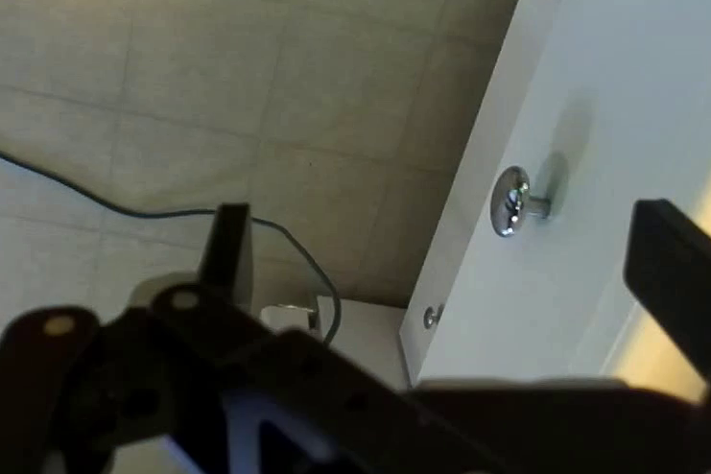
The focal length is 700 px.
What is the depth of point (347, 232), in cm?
119.1
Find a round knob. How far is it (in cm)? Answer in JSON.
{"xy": [513, 205], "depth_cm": 29.4}
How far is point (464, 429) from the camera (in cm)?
8.4
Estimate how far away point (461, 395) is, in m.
0.095
